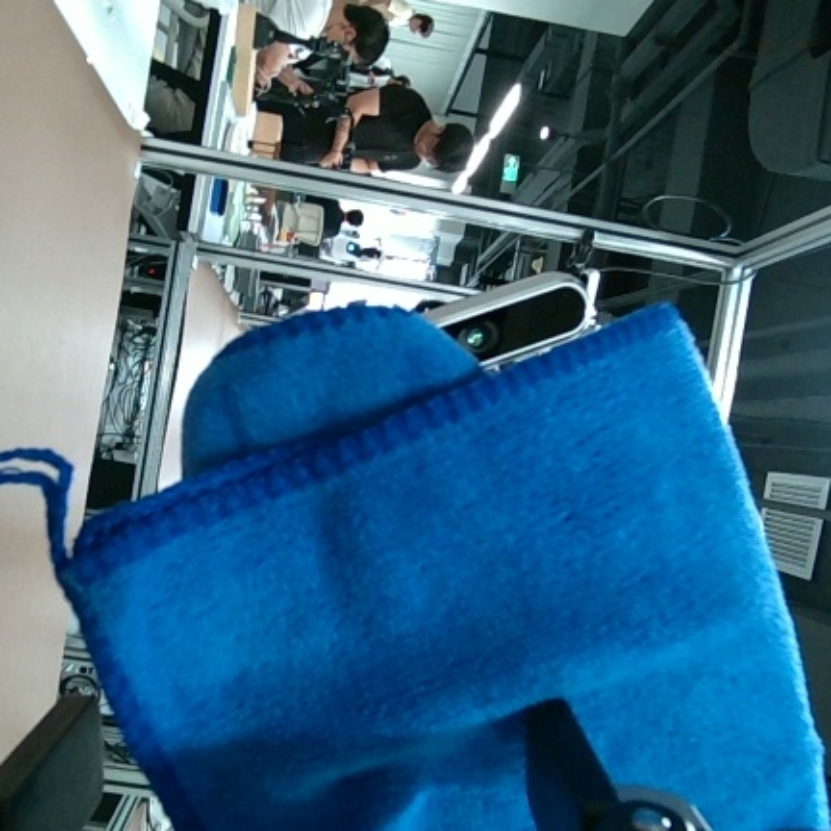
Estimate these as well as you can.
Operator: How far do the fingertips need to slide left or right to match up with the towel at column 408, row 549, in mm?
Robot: That's 19 mm right.
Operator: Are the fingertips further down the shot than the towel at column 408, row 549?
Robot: Yes.
